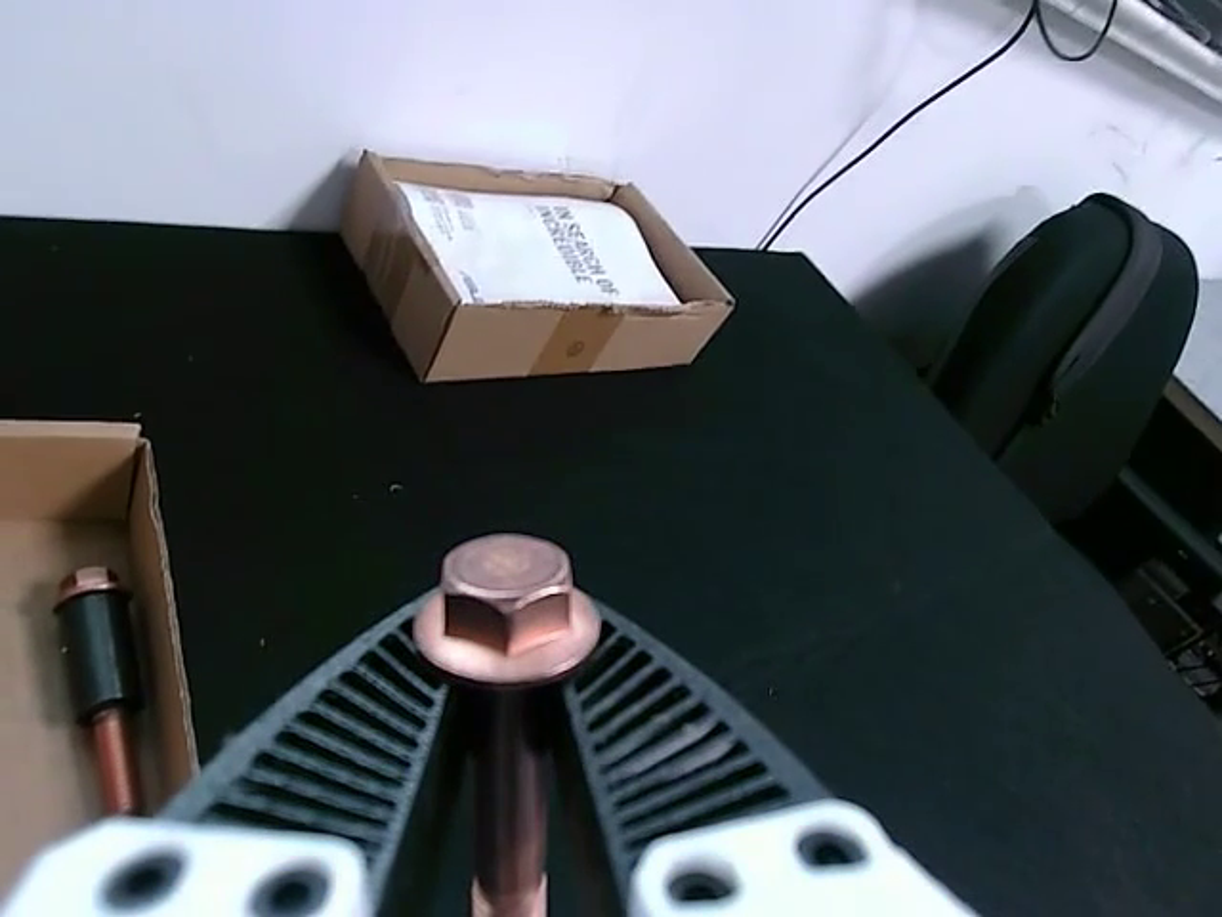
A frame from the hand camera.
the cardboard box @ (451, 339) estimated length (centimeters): 21.0
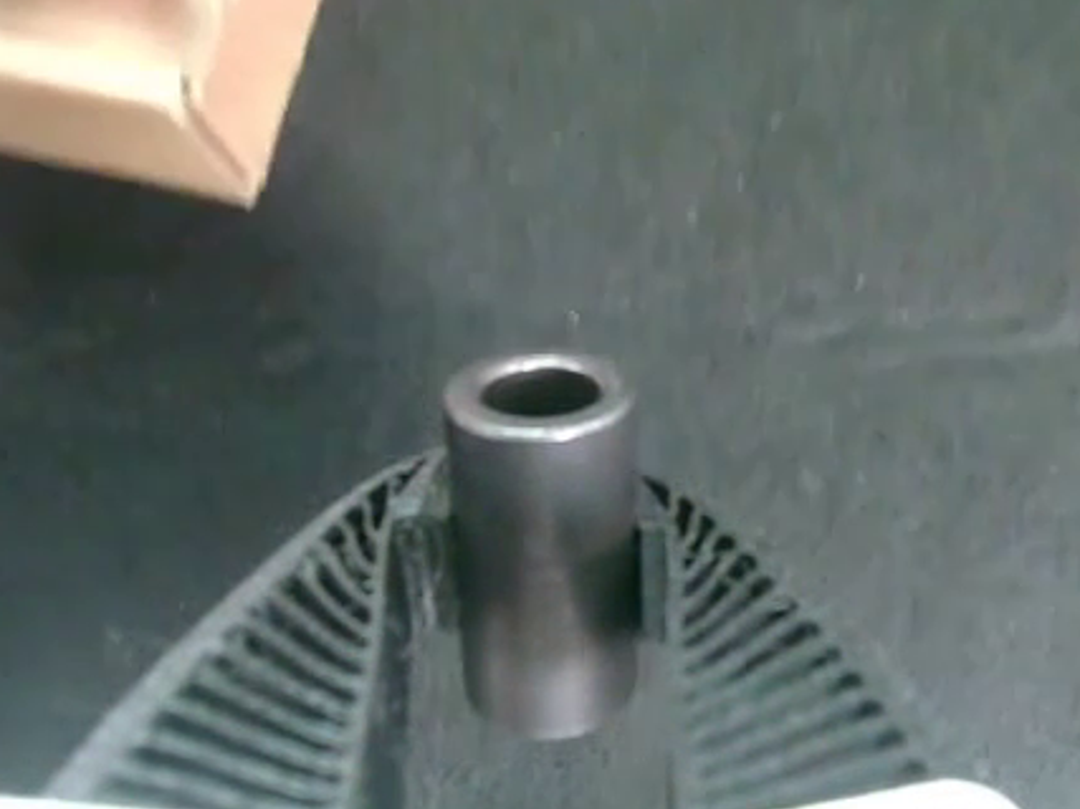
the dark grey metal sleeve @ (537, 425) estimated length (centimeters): 4.1
